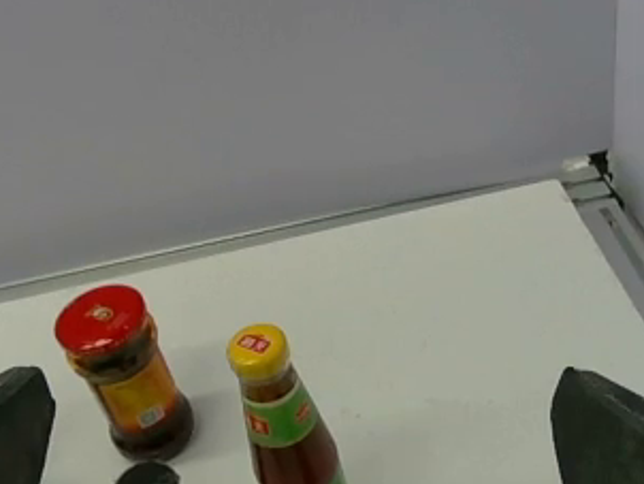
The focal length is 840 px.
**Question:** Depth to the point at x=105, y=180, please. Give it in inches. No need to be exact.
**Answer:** 32 inches

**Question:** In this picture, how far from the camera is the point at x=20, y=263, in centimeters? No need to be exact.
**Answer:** 87 centimeters

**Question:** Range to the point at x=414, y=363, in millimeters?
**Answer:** 668 millimeters

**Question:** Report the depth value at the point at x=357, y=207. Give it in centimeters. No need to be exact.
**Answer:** 88 centimeters

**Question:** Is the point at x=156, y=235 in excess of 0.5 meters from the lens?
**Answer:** yes

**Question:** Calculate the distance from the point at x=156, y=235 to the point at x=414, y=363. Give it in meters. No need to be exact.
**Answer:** 0.33 meters

